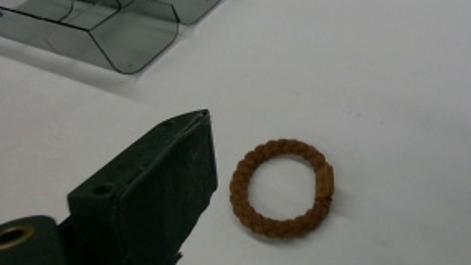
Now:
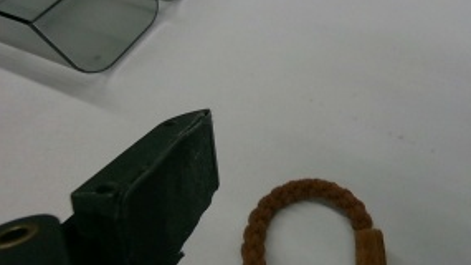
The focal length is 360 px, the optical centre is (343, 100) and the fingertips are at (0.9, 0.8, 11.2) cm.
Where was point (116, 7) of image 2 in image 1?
[145, 30]
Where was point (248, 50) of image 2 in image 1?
[246, 59]
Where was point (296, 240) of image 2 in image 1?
[272, 184]
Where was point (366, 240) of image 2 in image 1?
[322, 177]
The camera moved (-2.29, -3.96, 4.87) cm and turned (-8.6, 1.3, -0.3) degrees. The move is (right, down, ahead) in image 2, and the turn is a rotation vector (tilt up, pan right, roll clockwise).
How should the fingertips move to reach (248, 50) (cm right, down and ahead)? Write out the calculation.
Match in image 1: (246, 59)
Lens distortion: small
With the camera's turn undone = (246, 59) rotated by (8.6, -1.3, 0.3) degrees = (235, 2)
Shift in y = 2 - 50 = -48 px
Pixels from centre = 2 - 100 = -98 px
Depth = (focal length × move down - pixels from centre × move ahead) / shift = (360 × (-3.96) - (-98) × 4.87) / (-48) = (-1425.6 - (-477.26)) / (-48) = -948.34 / (-48) = 19.8 cm
Right of the camera = (x - centre x) × depth / focal length = (248 - 343) × 19.8 / 360 = -5.2 cm
Down from the camera = (y - centre y) × depth / focal length = (50 - 100) × 19.8 / 360 = -2.8 cm
Offset = (right, down, depth) - fingertips = (-5.2, -2.8, 19.8) - (0.9, 0.8, 11.2) = (-6.1, -3.6, 8.6) cm
Between the fingers? no
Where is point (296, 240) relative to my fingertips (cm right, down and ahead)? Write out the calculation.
Match in image 1: (272, 184)
Lens distortion: small
With the camera's turn undone = (272, 184) rotated by (8.6, -1.3, 0.3) degrees = (265, 128)
Shift in y = 128 - 240 = -112 px
Pixels from centre = 128 - 100 = 28 px
Depth = (focal length × move down - pixels from centre × move ahead) / shift = (360 × (-3.96) - 28 × 4.87) / (-112) = (-1425.6 - 136.36) / (-112) = -1561.96 / (-112) = 13.9 cm
Right of the camera = (x - centre x) × depth / focal length = (296 - 343) × 13.9 / 360 = -1.8 cm
Down from the camera = (y - centre y) × depth / focal length = (240 - 100) × 13.9 / 360 = 5.4 cm
Offset = (right, down, depth) - fingertips = (-1.8, 5.4, 13.9) - (0.9, 0.8, 11.2) = (-2.7, 4.6, 2.7) cm
Between the fingers? no
